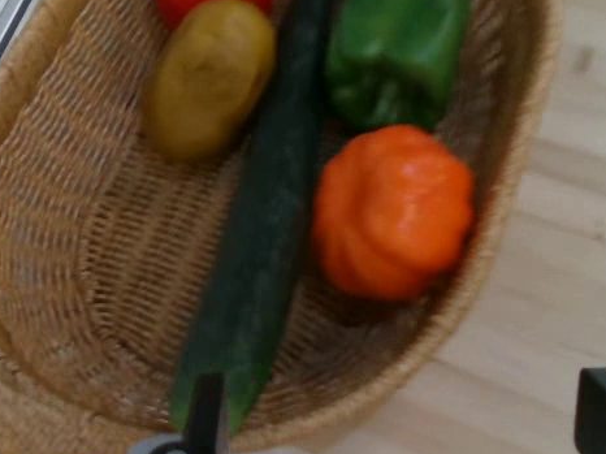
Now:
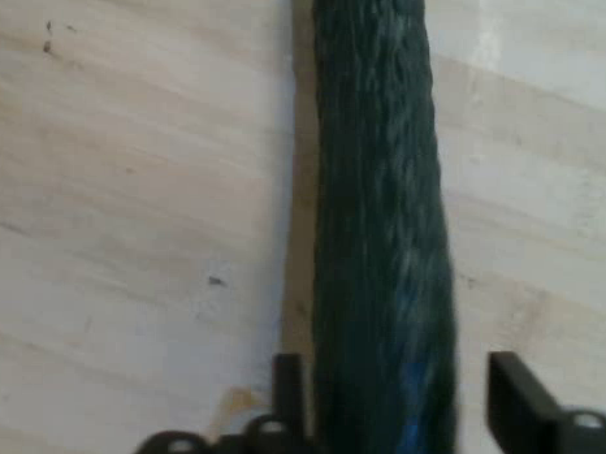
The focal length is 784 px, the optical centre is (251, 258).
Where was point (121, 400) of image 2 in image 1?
out of view
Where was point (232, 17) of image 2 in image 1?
out of view
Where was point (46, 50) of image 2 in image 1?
[600, 239]
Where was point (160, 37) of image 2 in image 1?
out of view
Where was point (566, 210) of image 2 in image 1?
out of view
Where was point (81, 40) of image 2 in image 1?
out of view
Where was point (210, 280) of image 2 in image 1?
out of view
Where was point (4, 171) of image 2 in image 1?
[581, 317]
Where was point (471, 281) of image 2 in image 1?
out of view
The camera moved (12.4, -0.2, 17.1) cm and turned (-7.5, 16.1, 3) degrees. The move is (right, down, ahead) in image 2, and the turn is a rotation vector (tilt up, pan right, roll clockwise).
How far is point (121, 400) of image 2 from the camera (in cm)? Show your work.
Match in image 1: out of view, so can't triangulate
Depth by eye ~ 23.3 cm
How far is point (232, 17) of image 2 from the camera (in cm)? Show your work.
Match in image 1: out of view, so can't triangulate
Depth by eye ~ 26.8 cm
